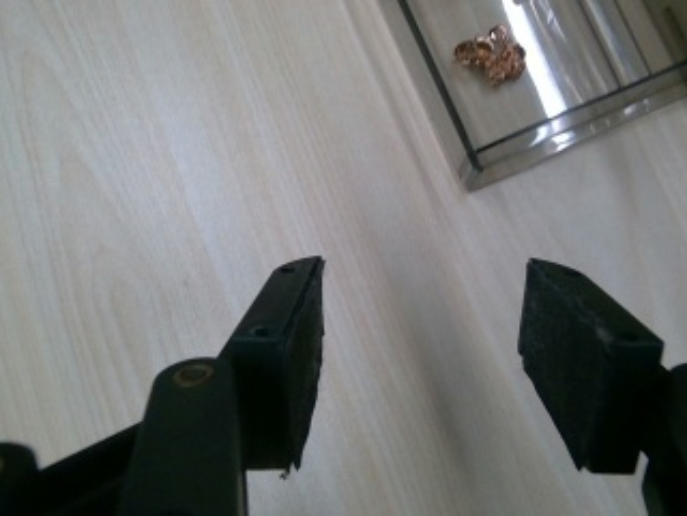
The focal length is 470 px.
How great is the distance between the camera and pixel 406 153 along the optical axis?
16.8 cm

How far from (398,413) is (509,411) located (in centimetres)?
3.9

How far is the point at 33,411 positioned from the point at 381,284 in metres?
0.132

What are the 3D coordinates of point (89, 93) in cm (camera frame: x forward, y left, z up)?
(18.1, 9.5, 6.2)

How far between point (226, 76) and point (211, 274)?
7.4 centimetres

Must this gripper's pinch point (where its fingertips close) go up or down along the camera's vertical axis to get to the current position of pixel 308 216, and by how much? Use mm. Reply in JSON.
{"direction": "up", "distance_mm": 22}

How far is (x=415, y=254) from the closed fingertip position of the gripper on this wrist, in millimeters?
55

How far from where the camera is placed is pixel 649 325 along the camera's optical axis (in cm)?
15.6

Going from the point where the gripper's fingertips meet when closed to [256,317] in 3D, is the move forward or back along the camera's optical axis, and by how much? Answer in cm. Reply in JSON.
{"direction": "back", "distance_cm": 3.3}

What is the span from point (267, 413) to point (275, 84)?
13.5 cm

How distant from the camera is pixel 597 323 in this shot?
0.070 metres

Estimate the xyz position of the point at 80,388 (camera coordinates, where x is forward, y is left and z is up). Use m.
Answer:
(0.173, 0.094, -0.047)

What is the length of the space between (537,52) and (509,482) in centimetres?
15.4

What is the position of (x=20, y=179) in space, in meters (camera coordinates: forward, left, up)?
(0.181, 0.119, 0.029)

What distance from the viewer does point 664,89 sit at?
160 millimetres

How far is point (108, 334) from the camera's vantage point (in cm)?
17.4

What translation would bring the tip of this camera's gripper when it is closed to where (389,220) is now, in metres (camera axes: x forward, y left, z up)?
(0.056, 0.000, 0.020)

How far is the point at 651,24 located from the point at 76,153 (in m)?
0.218

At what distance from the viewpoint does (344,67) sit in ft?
0.567

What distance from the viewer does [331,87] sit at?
6.80 inches

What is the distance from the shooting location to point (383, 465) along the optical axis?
0.162 m

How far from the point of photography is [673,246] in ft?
0.515

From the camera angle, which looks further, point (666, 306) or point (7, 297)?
point (7, 297)
